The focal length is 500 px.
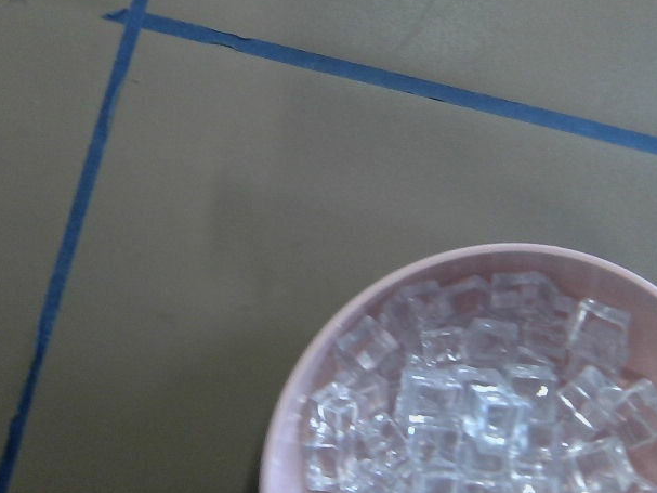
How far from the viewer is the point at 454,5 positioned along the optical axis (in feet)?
0.996

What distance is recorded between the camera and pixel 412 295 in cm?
24.9

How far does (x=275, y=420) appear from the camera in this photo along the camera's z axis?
0.657 feet

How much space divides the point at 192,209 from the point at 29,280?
0.109 m

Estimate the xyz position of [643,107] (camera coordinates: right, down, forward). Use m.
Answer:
(0.190, -0.083, 0.301)

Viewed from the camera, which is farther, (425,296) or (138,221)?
(138,221)

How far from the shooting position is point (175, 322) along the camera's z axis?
0.997 ft

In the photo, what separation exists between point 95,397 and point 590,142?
1.105ft

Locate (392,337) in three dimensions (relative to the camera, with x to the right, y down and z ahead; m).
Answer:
(0.032, 0.046, 0.252)

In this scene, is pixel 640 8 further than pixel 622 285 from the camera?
Yes

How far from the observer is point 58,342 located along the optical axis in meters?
0.305

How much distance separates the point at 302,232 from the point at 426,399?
0.121 metres

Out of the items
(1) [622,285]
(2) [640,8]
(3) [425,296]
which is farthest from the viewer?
(2) [640,8]

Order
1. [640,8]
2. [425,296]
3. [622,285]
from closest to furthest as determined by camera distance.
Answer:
1. [622,285]
2. [425,296]
3. [640,8]

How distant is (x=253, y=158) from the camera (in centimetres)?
30.5

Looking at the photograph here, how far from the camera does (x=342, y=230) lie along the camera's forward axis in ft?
0.994

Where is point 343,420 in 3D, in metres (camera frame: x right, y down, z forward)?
(0.007, 0.086, 0.249)

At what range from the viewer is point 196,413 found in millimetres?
303

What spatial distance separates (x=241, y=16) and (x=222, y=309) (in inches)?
7.06

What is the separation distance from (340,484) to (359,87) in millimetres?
222

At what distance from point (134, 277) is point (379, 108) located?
0.594 feet

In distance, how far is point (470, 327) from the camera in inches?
9.91

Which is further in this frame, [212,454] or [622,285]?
[212,454]
